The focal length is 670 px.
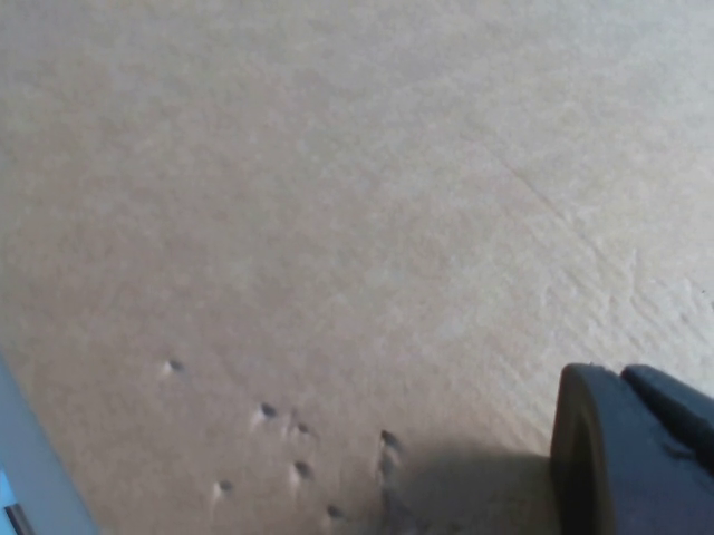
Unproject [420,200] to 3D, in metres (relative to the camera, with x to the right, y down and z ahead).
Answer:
(0.016, -0.018, 0.155)

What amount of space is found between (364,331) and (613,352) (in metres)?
0.055

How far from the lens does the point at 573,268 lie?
0.155m

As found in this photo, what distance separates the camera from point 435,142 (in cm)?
16.8

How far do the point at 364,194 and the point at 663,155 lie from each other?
9.4 cm

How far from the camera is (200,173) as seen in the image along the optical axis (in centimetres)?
14.2

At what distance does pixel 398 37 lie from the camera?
0.189m

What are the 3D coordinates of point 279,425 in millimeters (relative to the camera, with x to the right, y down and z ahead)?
(-12, 25, 115)

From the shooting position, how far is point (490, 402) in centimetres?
12.8

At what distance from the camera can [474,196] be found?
0.160m

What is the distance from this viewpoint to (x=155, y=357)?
116 mm

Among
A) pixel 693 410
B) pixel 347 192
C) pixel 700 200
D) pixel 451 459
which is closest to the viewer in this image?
pixel 693 410

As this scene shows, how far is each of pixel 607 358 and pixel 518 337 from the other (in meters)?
0.020

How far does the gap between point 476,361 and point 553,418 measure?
0.059 ft

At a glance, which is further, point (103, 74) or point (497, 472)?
point (103, 74)

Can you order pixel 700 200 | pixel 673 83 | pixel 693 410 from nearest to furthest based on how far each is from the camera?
pixel 693 410 → pixel 700 200 → pixel 673 83

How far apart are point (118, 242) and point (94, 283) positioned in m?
0.010

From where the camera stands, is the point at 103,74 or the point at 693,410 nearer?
the point at 693,410

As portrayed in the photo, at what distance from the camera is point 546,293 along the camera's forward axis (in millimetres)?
148

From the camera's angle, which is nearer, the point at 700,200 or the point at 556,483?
the point at 556,483

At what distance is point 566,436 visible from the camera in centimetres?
11.1

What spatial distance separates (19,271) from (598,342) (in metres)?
0.114

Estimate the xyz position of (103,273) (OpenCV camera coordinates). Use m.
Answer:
(-0.045, 0.000, 0.123)
